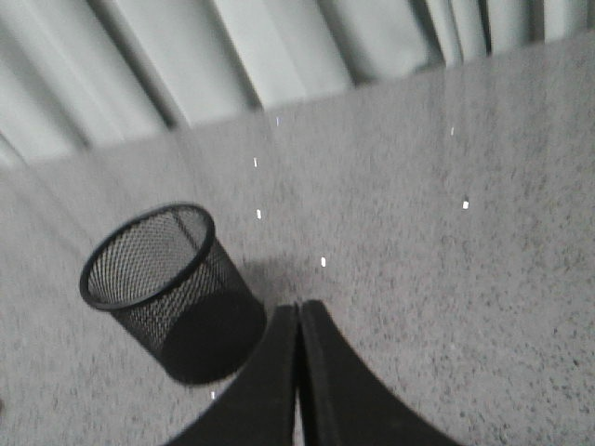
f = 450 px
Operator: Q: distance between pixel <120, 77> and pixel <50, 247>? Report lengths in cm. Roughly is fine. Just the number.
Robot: 26
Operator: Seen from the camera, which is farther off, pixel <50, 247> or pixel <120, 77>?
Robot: pixel <120, 77>
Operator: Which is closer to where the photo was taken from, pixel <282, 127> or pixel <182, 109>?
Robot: pixel <282, 127>
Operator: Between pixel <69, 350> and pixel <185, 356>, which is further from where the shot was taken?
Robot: pixel <69, 350>
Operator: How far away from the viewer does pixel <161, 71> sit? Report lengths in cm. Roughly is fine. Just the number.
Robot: 62
